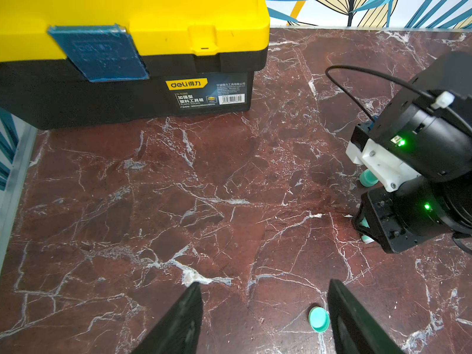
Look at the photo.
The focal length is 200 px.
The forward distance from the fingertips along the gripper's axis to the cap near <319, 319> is 93 mm.
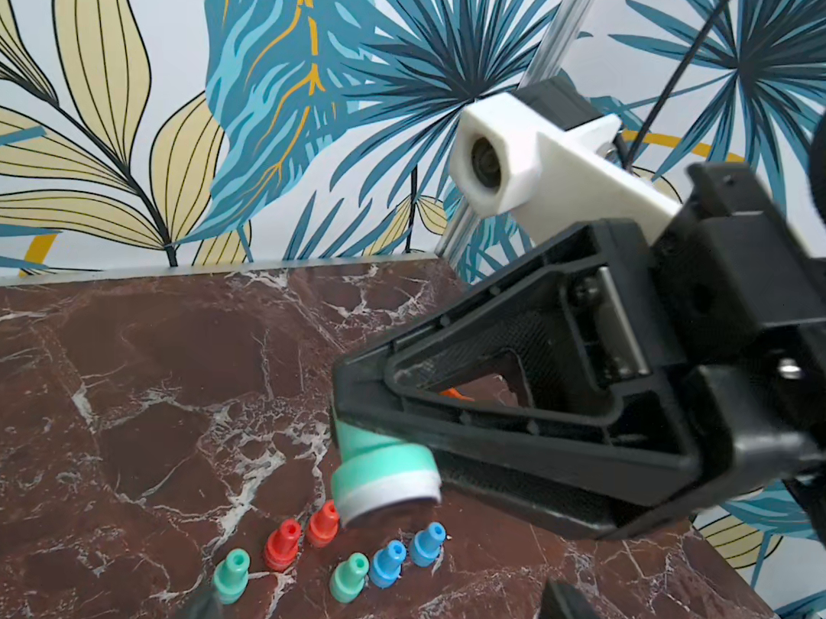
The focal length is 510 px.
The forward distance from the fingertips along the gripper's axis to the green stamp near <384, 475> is 28 mm.
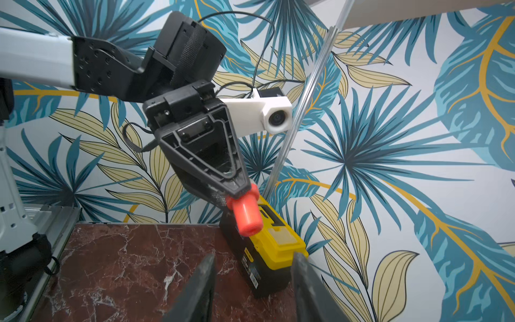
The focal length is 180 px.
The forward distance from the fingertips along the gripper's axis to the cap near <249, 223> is 29 mm.
